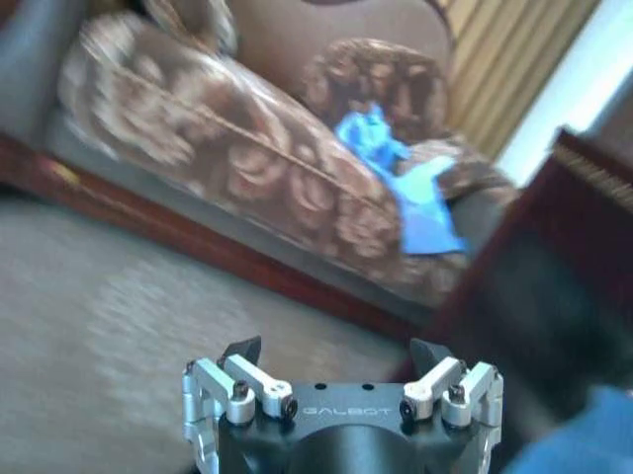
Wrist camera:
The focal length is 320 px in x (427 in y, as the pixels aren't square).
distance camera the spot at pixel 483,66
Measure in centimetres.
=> ~283.7 centimetres.
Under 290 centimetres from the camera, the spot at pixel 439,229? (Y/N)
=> Y.
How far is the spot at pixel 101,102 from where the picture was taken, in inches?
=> ~25.6 inches.
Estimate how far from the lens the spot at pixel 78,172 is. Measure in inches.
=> ~30.1 inches.
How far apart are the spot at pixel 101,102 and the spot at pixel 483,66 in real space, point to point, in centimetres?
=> ~303.2 centimetres.
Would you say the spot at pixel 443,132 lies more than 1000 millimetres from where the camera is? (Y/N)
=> Y.
